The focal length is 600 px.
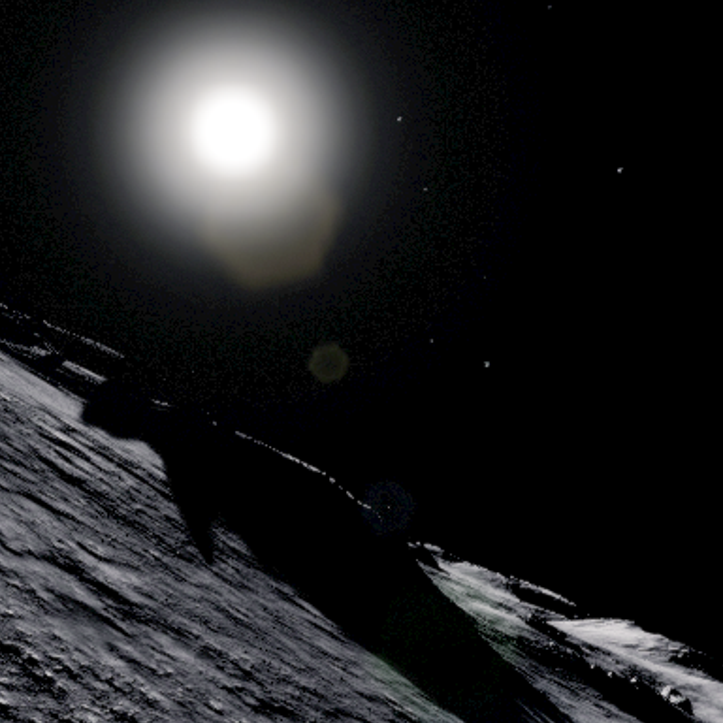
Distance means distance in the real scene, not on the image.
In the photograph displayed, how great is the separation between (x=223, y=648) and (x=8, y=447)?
773 cm

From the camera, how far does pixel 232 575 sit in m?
14.9

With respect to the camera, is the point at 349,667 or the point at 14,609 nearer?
the point at 14,609

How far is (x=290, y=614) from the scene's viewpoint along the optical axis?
47.8ft

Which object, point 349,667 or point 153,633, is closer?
point 153,633

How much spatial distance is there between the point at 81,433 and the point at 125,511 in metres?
7.83

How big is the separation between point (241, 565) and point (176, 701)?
9554 millimetres

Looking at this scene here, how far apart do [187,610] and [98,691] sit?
166 inches

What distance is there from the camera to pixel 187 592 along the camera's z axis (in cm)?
1150

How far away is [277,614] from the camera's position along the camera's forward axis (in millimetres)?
13835

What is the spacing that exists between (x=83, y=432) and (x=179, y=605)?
13.3 m

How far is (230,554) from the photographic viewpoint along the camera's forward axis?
17.0 metres

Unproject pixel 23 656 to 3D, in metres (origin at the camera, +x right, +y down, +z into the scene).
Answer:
(-3.70, 3.25, 6.20)

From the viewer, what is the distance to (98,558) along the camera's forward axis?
1042 centimetres

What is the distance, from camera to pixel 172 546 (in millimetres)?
14030

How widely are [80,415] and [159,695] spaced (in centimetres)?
2040

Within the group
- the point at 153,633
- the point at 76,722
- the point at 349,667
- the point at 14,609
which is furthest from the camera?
the point at 349,667

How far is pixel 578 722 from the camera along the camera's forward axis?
26138mm

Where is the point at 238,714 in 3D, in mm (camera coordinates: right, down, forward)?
(-1712, 4910, 7800)

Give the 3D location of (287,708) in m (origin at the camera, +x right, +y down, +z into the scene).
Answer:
(-1.18, 5.53, 8.94)

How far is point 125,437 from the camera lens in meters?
26.4

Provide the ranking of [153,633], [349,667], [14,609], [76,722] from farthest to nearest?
[349,667], [153,633], [14,609], [76,722]

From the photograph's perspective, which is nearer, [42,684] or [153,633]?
[42,684]
